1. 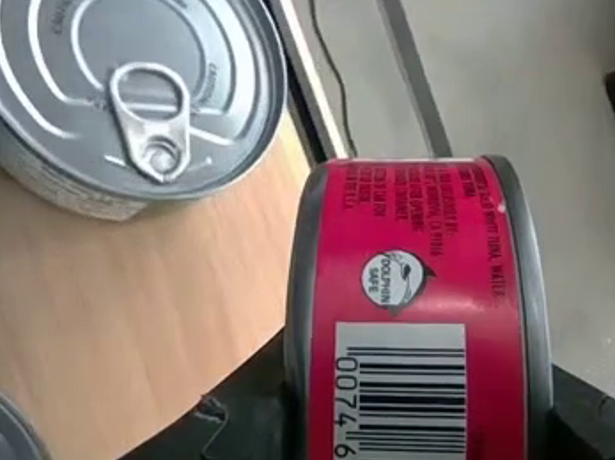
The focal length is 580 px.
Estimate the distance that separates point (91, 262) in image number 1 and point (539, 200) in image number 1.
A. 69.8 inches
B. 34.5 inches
A.
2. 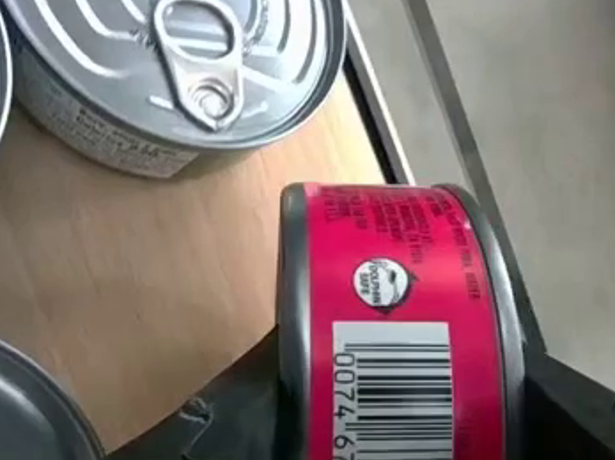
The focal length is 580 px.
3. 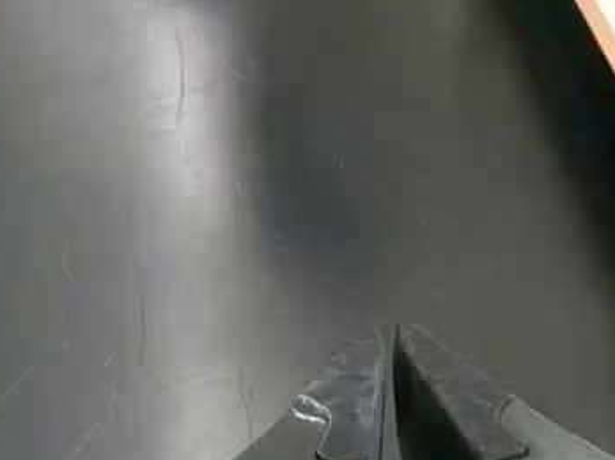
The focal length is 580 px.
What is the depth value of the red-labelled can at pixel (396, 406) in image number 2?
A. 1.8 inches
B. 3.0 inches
B.
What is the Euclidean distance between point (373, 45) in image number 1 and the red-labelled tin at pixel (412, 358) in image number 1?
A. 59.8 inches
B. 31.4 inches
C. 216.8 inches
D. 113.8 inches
A.
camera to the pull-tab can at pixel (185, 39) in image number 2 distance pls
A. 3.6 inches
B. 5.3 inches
B.
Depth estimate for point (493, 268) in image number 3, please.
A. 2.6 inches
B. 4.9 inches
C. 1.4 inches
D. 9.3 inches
D.
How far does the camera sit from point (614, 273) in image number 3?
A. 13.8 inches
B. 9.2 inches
B.
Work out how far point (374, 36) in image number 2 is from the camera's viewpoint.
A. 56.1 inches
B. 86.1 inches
A.
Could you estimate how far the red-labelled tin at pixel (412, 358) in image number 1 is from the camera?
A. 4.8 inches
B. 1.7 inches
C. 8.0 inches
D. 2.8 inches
D.
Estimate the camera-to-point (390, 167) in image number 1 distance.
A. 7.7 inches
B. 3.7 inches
B.
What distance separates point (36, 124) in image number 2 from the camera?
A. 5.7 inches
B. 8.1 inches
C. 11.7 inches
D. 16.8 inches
A.
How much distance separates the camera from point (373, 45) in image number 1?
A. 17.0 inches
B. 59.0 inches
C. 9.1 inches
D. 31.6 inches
B.
